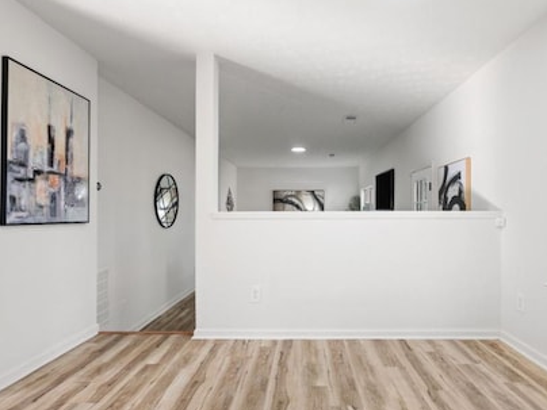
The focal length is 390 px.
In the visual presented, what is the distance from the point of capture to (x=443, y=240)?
3004 mm

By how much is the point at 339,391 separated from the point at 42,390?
5.46 ft

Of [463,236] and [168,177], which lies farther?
[168,177]

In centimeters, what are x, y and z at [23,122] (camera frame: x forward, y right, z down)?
(248, -152, -50)

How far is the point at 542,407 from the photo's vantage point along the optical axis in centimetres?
185

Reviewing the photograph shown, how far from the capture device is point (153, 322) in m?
4.84

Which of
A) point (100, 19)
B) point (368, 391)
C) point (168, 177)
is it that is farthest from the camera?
point (168, 177)

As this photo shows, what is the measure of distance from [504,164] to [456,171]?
856 millimetres

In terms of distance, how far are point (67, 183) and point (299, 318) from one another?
2.02 m

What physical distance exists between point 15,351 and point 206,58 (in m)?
2.40

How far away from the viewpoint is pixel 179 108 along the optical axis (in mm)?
4870

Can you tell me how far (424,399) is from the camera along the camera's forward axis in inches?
77.9

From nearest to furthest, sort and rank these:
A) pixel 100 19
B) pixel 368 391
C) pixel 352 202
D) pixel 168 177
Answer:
pixel 368 391, pixel 100 19, pixel 168 177, pixel 352 202

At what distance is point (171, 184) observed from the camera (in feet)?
18.7

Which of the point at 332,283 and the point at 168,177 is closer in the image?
the point at 332,283

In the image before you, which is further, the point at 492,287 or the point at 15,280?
the point at 492,287

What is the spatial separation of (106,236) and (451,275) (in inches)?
129

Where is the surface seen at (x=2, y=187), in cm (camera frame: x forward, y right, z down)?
(234, -155, -10)

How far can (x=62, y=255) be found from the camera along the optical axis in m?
2.90

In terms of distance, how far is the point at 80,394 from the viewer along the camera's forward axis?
7.16ft

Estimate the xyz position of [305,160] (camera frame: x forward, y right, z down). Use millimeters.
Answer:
(8894, 763, -1029)

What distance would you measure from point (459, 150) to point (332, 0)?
83.3 inches

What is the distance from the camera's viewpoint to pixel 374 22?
2.52 meters
